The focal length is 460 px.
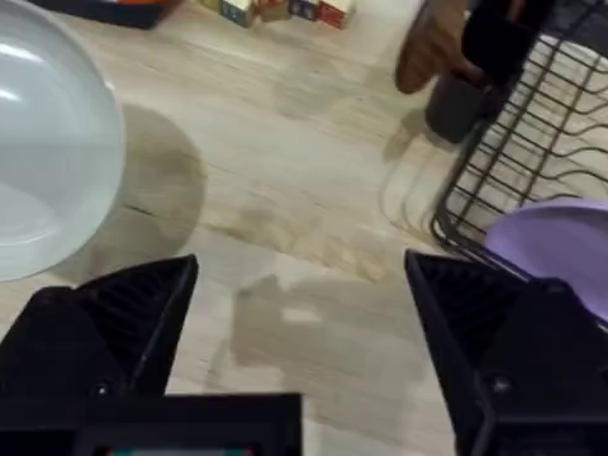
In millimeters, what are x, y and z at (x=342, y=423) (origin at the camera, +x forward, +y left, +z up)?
(424, -35, -178)

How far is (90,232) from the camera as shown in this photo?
10.95 inches

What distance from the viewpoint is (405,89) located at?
0.288 metres

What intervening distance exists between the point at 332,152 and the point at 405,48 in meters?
0.212

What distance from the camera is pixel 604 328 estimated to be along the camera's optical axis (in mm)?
428

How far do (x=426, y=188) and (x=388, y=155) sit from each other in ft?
0.166

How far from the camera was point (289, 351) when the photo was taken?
431 millimetres

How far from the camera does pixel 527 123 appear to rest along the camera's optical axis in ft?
1.593

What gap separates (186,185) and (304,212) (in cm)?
11.8

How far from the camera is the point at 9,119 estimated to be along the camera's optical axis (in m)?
0.291

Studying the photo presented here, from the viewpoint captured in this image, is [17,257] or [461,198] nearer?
[17,257]

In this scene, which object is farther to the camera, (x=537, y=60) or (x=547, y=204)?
(x=537, y=60)

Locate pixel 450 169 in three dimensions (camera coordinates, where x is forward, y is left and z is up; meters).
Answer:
(0.474, -0.149, 0.060)

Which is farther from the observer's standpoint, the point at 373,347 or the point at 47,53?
the point at 373,347

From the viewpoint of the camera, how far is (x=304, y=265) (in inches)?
17.54

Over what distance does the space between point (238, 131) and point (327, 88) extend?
0.103 metres

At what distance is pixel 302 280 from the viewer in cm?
44.3

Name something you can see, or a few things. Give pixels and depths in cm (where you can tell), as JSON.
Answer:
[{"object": "dark cup", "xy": [460, 108], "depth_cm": 38.6}, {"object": "black wire rack", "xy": [569, 139]}]
